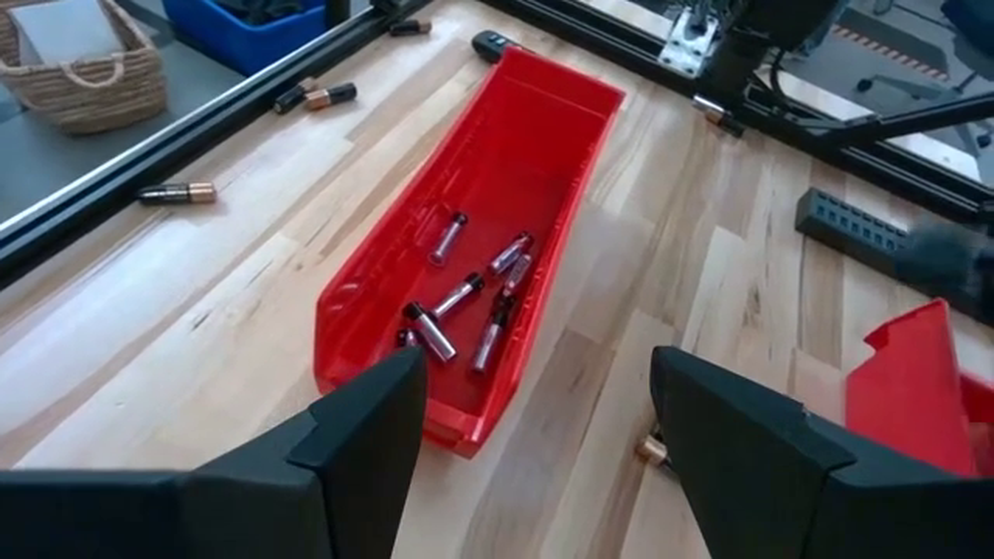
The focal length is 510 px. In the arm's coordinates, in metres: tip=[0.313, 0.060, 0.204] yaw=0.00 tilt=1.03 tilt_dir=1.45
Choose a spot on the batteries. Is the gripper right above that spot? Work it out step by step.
Batteries: pixel (457, 295)
Going straight down, the gripper lands at: (444, 555)
Offset right in the picture ≈ -0.004 m
Offset up in the picture ≈ 0.162 m
Picture right, in the arm's axes = (cos(yaw), sin(yaw)) = (cos(0.00), sin(0.00)) = (1.000, 0.000)
Picture up, in the arm's axes = (-sin(yaw), cos(yaw)) = (0.000, 1.000)
Move = offset right × picture right + offset up × picture up = -0.004 × (1.000, 0.000) + 0.162 × (0.000, 1.000) = (-0.004, 0.162) m
Target = tip + move = (0.313, 0.060) + (-0.004, 0.162) = (0.309, 0.222) m
Length of the move = √((-0.004)² + 0.162²) = 0.162 m
Lined up (within 0.02 m)? 0.162 ≥ 0.02, so no
